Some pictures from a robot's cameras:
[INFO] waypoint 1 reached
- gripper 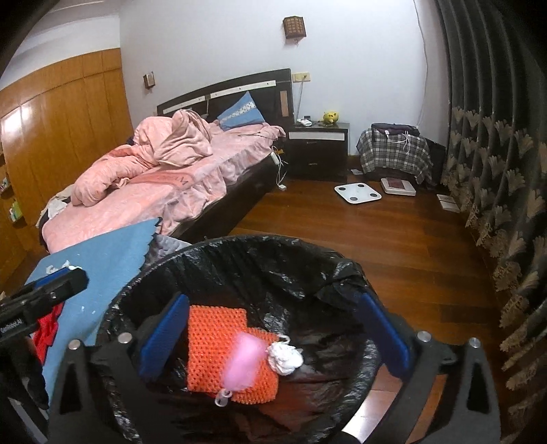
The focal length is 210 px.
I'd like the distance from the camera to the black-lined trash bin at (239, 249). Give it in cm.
Around 34.4 centimeters
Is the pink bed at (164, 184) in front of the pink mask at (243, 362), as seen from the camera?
Nope
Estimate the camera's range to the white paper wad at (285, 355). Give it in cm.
Around 25.4 centimeters
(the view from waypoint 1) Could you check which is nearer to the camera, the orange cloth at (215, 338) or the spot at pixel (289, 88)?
The orange cloth at (215, 338)
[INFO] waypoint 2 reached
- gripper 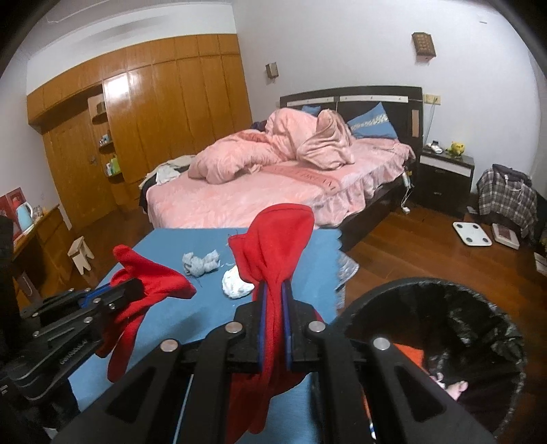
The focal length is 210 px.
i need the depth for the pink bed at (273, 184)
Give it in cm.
Around 95.5 centimeters
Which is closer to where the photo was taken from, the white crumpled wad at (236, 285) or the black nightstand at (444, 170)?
The white crumpled wad
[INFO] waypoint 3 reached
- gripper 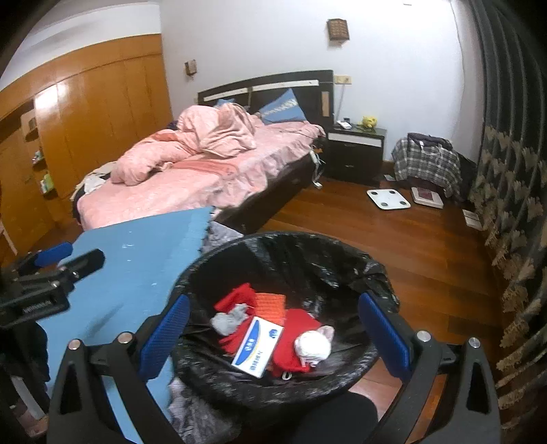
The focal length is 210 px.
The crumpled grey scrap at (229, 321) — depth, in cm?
Around 35.8 centimeters
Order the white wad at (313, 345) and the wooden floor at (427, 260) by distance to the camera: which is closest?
The white wad
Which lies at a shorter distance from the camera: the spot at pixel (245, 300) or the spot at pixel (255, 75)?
The spot at pixel (245, 300)
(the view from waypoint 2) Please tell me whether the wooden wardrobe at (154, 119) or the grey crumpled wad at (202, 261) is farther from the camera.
The wooden wardrobe
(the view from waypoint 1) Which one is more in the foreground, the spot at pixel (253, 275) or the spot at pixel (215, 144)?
The spot at pixel (253, 275)
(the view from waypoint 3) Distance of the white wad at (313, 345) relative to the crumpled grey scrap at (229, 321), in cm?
Around 15.8 centimeters
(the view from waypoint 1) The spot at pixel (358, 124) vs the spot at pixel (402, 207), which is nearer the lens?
The spot at pixel (402, 207)
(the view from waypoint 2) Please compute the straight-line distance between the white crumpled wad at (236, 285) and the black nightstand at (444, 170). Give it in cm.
Around 168.6 centimeters
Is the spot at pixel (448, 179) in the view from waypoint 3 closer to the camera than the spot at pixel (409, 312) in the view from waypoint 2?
Nope
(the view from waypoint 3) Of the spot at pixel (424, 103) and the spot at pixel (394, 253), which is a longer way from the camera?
The spot at pixel (424, 103)
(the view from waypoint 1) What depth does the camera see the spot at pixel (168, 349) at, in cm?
Around 7.8 centimeters
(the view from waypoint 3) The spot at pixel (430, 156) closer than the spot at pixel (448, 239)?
Nope
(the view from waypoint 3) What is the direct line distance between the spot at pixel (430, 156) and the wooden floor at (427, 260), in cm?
Around 93.6 centimeters
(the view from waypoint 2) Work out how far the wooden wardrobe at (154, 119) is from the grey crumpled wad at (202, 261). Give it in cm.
Around 303.0 centimeters
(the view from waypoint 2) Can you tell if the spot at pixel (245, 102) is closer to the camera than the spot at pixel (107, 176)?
Nope
